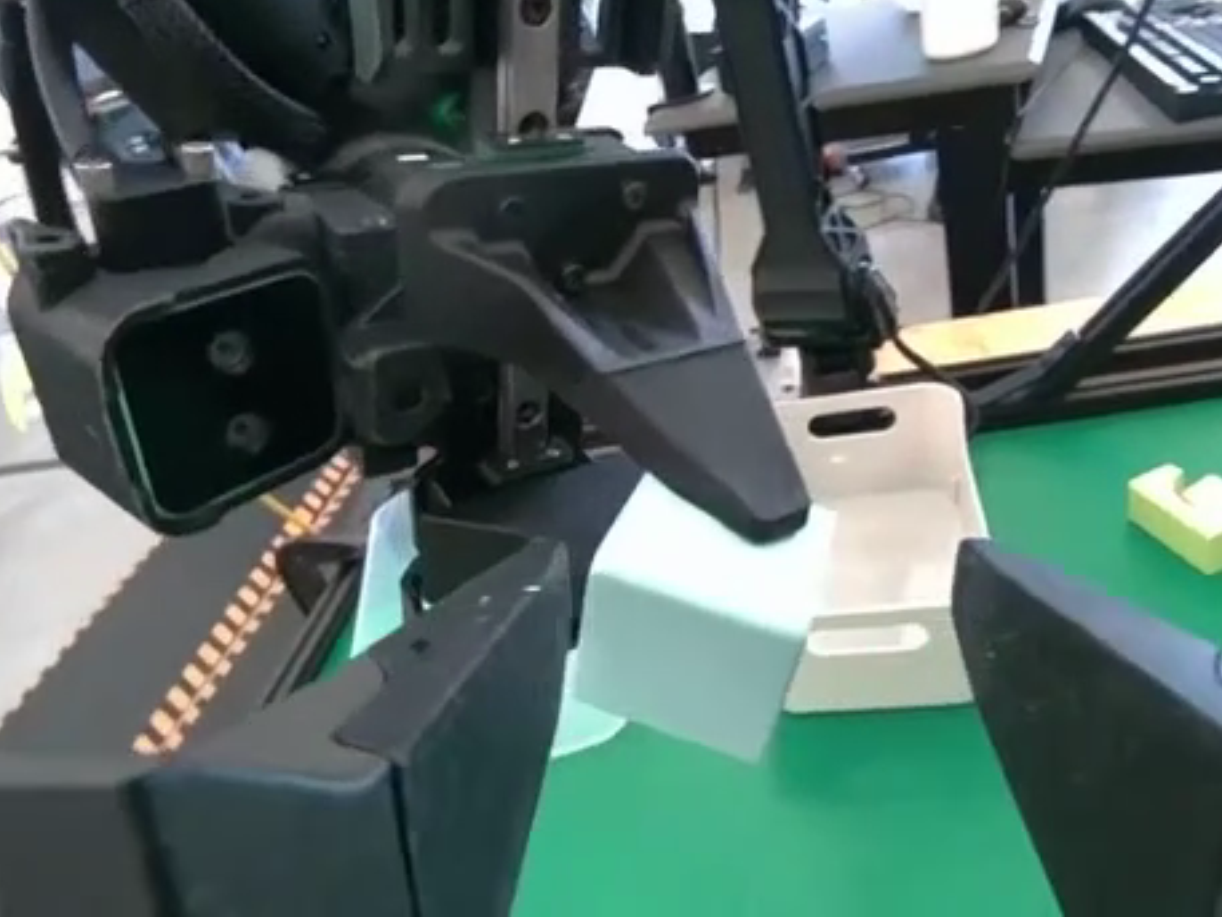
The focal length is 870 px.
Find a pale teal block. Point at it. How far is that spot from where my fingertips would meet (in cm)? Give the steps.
Where the fingertips would meet: pixel (766, 595), depth ≈ 11.0 cm
Pale teal block: pixel (699, 600), depth ≈ 12.3 cm
Ahead = object depth − fingertip depth = 12.3 − 11.0 = 1.3 cm
Right of the fingertips ≈ -0.8 cm
Down from the fingertips ≈ 0.3 cm
Total distance = √(ahead² + right² + down²) = √(1.3² + (-0.8)² + 0.3²) = 1.6 cm
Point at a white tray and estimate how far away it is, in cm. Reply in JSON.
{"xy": [889, 477], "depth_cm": 58.0}
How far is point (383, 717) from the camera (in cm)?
6.4
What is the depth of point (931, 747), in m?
0.428
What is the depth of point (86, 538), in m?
2.586
